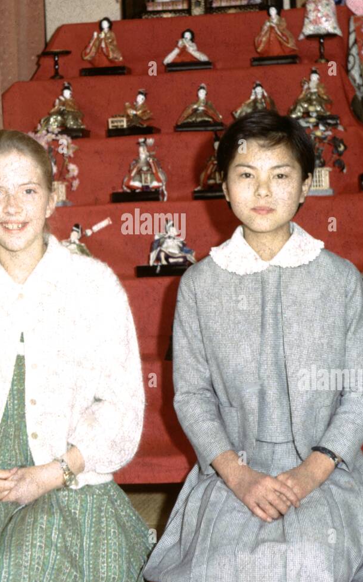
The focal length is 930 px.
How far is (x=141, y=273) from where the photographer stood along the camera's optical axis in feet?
10.5

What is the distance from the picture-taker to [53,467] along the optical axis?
182 cm

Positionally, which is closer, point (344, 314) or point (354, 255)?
point (344, 314)

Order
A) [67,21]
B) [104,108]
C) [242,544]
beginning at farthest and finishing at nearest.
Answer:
[67,21] > [104,108] > [242,544]

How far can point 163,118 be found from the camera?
3.86m

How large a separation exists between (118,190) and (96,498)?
195cm

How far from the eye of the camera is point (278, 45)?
386 cm

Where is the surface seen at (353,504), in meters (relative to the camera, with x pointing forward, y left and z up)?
(1.84, -0.34, -0.42)

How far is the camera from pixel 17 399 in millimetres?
1900

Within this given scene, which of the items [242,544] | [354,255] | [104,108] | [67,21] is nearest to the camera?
[242,544]

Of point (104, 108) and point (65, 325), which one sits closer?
point (65, 325)

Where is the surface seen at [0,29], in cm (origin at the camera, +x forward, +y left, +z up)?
(399, 79, 114)

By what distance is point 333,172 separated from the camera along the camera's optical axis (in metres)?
3.46

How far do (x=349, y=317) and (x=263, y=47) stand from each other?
2.20 meters

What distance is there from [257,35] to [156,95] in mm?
502

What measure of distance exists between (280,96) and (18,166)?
6.71ft

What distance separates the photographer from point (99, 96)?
3.87 m

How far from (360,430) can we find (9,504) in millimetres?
711

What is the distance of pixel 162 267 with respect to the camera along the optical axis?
316 centimetres

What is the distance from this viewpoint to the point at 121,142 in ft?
11.9

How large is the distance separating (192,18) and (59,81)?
0.71 metres

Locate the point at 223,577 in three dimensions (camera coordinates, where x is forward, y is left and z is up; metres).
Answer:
(1.74, -0.08, -0.53)
